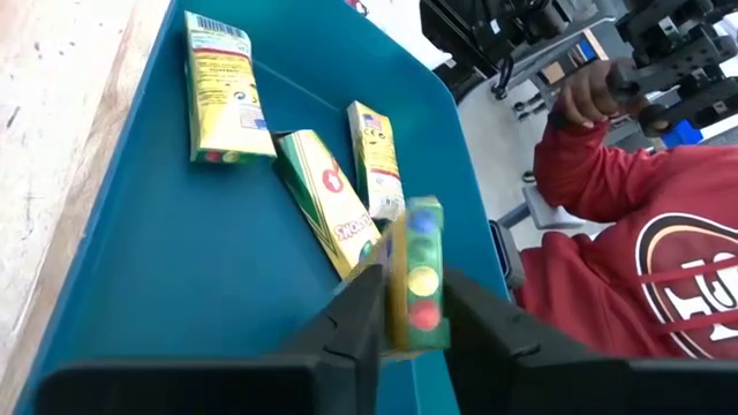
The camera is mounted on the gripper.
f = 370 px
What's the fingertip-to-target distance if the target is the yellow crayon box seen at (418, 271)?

Approximately 2.5 centimetres

